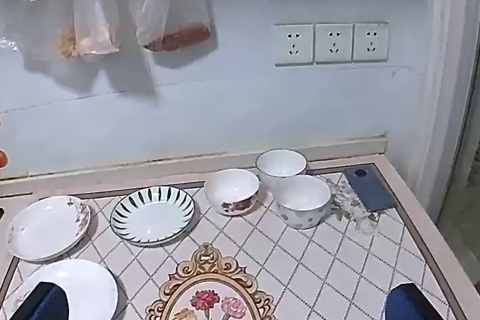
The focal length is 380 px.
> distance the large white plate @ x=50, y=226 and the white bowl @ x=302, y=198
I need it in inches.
~23.4 in
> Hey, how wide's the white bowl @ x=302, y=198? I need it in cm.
My estimate is 11.9 cm.
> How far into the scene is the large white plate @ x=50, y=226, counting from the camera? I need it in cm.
Close to 84.7 cm.
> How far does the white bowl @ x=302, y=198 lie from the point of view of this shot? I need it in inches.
About 32.3 in from the camera.
